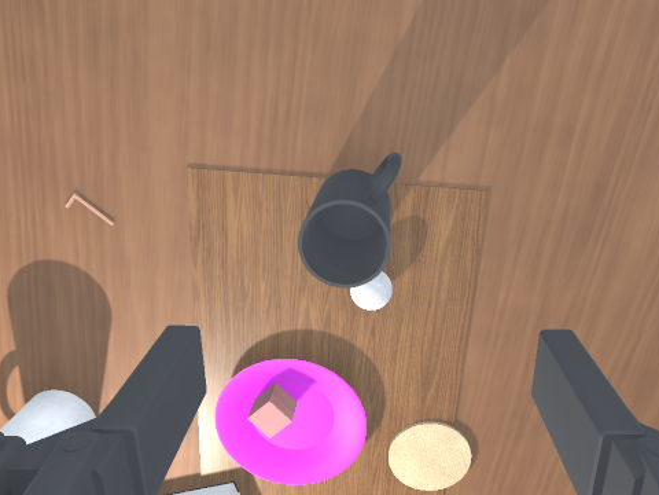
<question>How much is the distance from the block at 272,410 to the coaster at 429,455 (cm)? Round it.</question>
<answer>About 18 centimeters</answer>
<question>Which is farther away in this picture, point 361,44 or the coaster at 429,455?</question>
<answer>The coaster at 429,455</answer>
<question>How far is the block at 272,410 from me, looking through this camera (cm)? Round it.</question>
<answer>About 54 centimeters</answer>
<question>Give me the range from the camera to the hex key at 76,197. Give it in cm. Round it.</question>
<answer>About 52 centimeters</answer>
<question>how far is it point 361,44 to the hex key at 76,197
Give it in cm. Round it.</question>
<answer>About 30 centimeters</answer>
